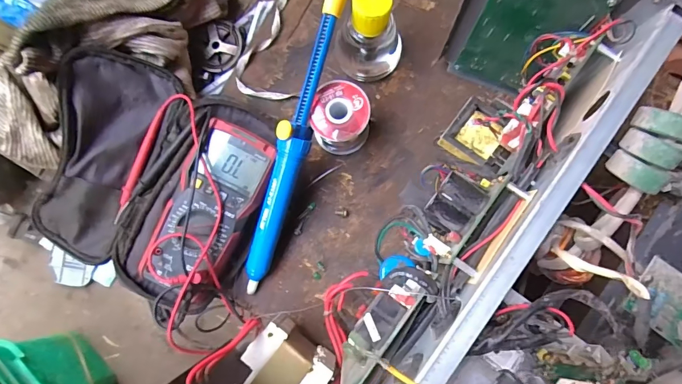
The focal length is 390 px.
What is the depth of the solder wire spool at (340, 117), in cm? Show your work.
Opposite edges: (340, 80), (340, 155)
True size ~ 8.3 cm
Size in the image = 155 - 80 = 75 px
Depth = focal length * true size / size in the image = 390 * 8.3 / 75 = 43.2 cm
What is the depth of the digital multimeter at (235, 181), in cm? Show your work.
Opposite edges: (235, 124), (165, 285)
True size ~ 18.7 cm
Size in the image = sqrt((235 - 165)**2 + (285 - 124)**2) = 176 px
Depth = focal length * true size / size in the image = 390 * 18.7 / 176 = 41.4 cm
